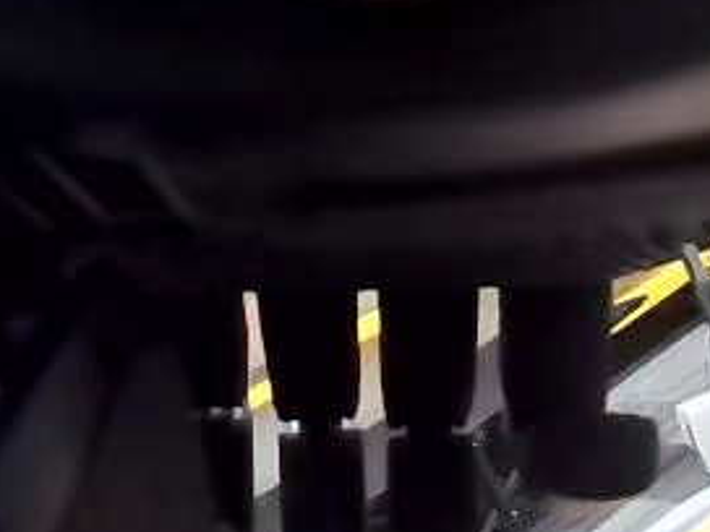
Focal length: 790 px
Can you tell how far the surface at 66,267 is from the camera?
5.5 centimetres

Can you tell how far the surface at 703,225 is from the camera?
6.5 centimetres

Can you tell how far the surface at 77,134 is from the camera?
5.1 centimetres

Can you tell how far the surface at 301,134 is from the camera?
5.2 centimetres

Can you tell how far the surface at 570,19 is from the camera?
5.1 centimetres

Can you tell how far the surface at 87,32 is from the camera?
4.8 centimetres

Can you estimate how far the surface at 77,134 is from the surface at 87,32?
0.6 centimetres

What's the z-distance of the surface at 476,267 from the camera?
6.7 centimetres

